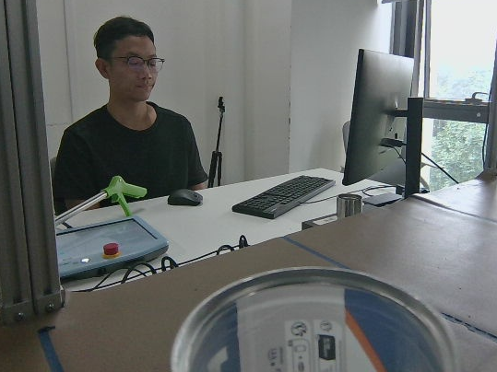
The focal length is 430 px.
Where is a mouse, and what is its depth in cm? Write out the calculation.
Location: (185, 196)
Edges: (168, 197), (202, 197)
Size in pixels = 202 - 168 = 34 px
Physical size ≈ 10.1 cm
Depth = focal length · physical size / size in pixels = 430 · 10.1 / 34 = 127.7 cm
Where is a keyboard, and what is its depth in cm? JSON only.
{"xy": [279, 199], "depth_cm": 129.7}
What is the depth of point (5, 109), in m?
0.458
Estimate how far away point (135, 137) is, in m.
1.395
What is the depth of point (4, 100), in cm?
45.6
